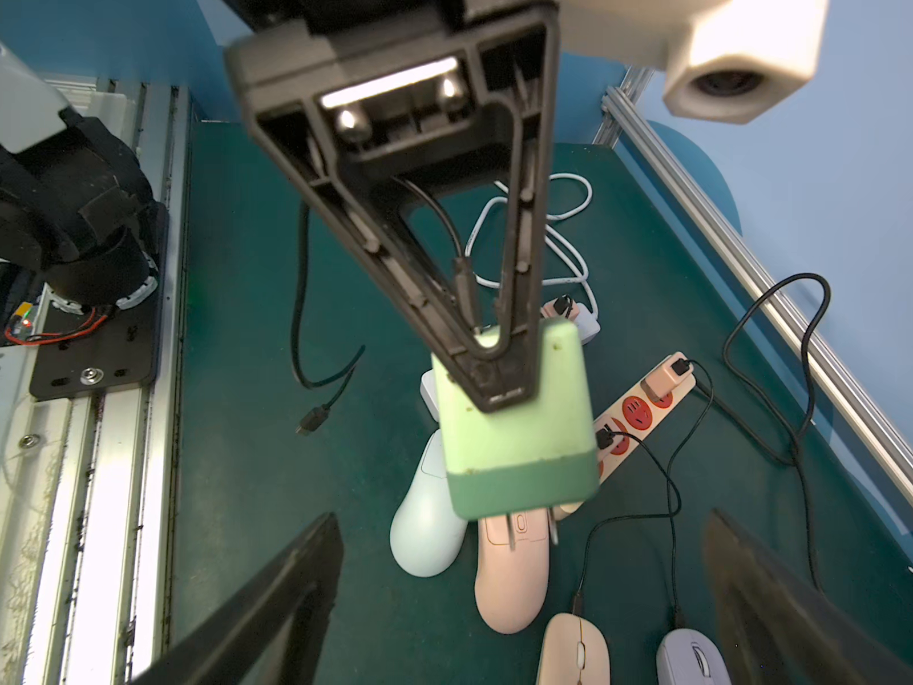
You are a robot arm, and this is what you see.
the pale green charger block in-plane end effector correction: 0.0 cm right, 1.5 cm up
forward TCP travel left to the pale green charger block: 2.4 cm
